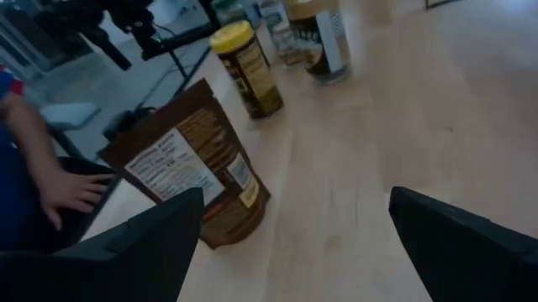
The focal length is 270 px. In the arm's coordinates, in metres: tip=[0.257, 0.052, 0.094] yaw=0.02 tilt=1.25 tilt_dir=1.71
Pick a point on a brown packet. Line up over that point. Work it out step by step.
Brown packet: pixel (193, 175)
Spot straight below the gripper: (344, 295)
Offset right in the image ≈ -0.078 m
Offset up in the image ≈ 0.063 m
Image right, in the arm's axes = (cos(yaw), sin(yaw)) = (cos(0.02), sin(0.02)) = (1.000, 0.020)
Image up, in the arm's axes = (-sin(yaw), cos(yaw)) = (-0.020, 1.000)
Move = offset right * image right + offset up * image up = -0.078 * (1.000, 0.020) + 0.063 * (-0.020, 1.000) = (-0.079, 0.061) m
New position = tip + move = (0.257, 0.052) + (-0.079, 0.061) = (0.178, 0.113) m
Length of the move = sqrt((-0.079)^2 + 0.061^2) = 0.100 m
Lined up before the move (within 0.02 m)? 0.100 >= 0.02, so no
